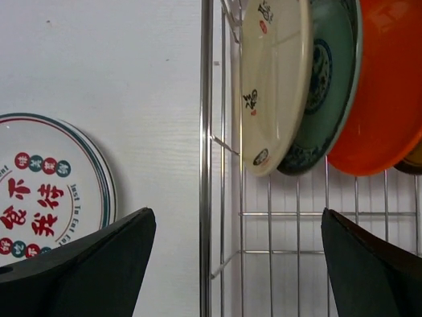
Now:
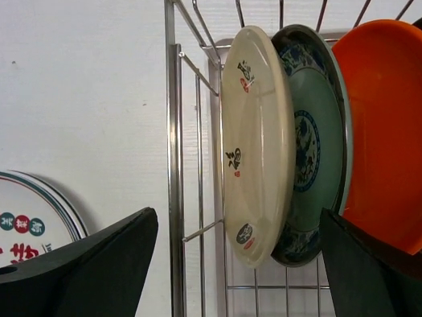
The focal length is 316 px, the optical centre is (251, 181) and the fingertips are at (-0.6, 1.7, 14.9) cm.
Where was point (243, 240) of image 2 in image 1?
[260, 162]
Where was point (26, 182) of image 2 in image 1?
[58, 124]
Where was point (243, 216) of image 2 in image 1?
[259, 146]
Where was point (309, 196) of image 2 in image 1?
[316, 118]
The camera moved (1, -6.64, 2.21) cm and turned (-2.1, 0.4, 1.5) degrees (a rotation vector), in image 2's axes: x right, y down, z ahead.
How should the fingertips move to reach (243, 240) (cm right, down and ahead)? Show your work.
In image 1: (260, 162)
Lens distortion: small
Without the rotation = (260, 162) rotated by (2.1, -0.4, -1.5) degrees = (257, 150)
Parallax in y = 150 - 240 = -90 px
Pixels from centre = 150 - 181 = -31 px
Depth = (focal length * move down - pixels from centre * move ahead) / parallax = (316 * (-6.64) - (-31) * 2.21) / (-90) = (-2098.24 - (-68.51)) / (-90) = -2029.73 / (-90) = 22.6 cm
Right of the camera = (x - centre x) * depth / focal length = (243 - 251) * 22.6 / 316 = -0.6 cm
Down from the camera = (y - centre y) * depth / focal length = (240 - 181) * 22.6 / 316 = 4.2 cm
Offset = (right, down, depth) - fingertips = (-0.6, 4.2, 22.6) - (-0.6, 1.7, 14.9) = (0.0, 2.5, 7.7) cm
Between the fingers? no
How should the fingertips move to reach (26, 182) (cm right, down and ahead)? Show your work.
In image 1: (58, 124)
Lens distortion: small
Without the rotation = (58, 124) rotated by (2.1, -0.4, -1.5) degrees = (52, 117)
Parallax in y = 117 - 182 = -65 px
Pixels from centre = 117 - 181 = -64 px
Depth = (focal length * move down - pixels from centre * move ahead) / parallax = (316 * (-6.64) - (-64) * 2.21) / (-65) = (-2098.24 - (-141.44)) / (-65) = -1956.8 / (-65) = 30.1 cm
Right of the camera: about -21.6 cm
Down from the camera: about 0.0 cm
Offset = (right, down, depth) - fingertips = (-21.6, 0.0, 30.1) - (-0.6, 1.7, 14.9) = (-21.0, -1.7, 15.2) cm
Between the fingers? no
